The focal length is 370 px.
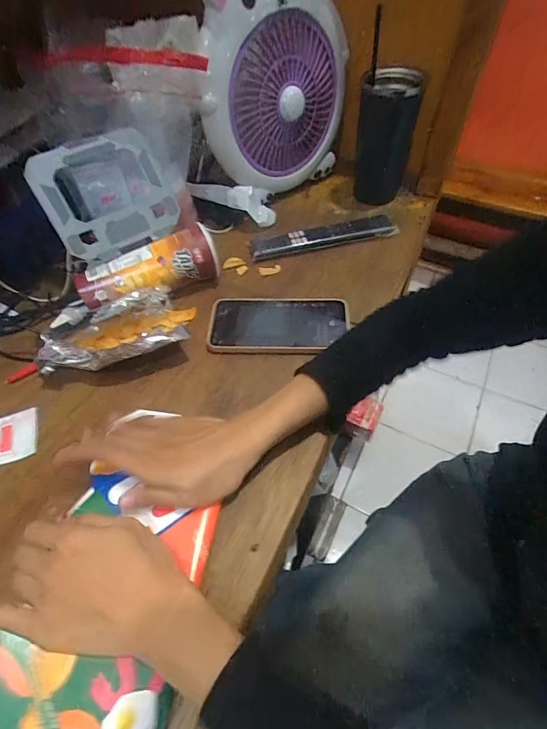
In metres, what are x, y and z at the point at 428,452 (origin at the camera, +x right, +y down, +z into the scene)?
(0.498, 0.283, 1.184)

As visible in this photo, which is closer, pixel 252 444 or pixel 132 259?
pixel 252 444

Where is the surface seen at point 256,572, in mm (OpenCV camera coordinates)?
(-14, 167, 295)

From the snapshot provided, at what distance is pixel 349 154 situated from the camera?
623mm

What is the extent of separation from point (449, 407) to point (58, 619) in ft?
3.810

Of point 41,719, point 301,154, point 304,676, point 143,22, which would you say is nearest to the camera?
point 41,719

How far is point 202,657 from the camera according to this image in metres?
0.227

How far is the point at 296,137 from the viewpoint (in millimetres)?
581

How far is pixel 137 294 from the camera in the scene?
16.78 inches

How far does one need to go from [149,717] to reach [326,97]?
639 mm

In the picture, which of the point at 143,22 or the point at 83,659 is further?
the point at 143,22

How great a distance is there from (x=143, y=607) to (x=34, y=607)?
71 mm

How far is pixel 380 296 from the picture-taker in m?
0.504

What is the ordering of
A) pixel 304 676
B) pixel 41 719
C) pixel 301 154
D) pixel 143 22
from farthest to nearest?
pixel 301 154 > pixel 143 22 > pixel 304 676 > pixel 41 719

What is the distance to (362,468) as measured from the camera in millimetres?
1135

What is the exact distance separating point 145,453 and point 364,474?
37.25 inches

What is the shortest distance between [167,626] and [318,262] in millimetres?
439

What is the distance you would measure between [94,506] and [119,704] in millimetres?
139

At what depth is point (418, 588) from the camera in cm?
36.6

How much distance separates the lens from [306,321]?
1.425 feet

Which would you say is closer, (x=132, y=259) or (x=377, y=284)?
(x=132, y=259)

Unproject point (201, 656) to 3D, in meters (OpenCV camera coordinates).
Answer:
(-0.044, 0.181, 0.227)

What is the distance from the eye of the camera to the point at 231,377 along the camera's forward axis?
16.12 inches
